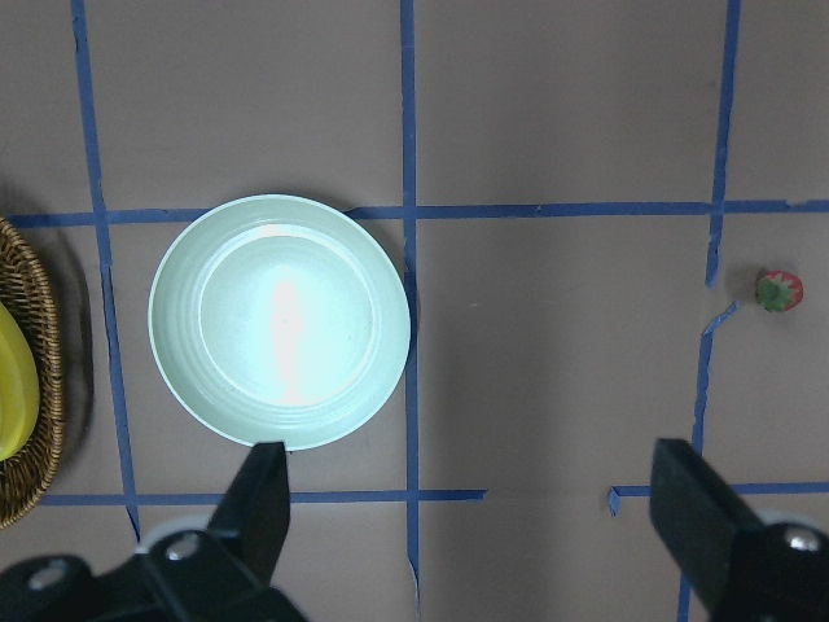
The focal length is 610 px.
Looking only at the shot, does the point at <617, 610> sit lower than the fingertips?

Yes.

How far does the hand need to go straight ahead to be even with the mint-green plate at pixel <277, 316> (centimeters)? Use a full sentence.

Moving straight along its axis, the tool tip reaches the level of the mint-green plate at pixel <277, 316> after 31.3cm.

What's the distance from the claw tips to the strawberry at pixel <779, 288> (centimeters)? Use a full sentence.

The distance from the fingertips to the strawberry at pixel <779, 288> is 39.5cm.

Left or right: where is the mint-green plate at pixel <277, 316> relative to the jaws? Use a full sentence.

Measured against the claw, the mint-green plate at pixel <277, 316> lies left.

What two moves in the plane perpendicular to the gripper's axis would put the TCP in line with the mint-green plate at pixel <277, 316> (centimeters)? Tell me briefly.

Move the gripper 13.4cm left and 3.3cm down.

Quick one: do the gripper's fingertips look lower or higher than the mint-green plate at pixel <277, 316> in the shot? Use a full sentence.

In the shot, the gripper's fingertips appear lower than the mint-green plate at pixel <277, 316>.

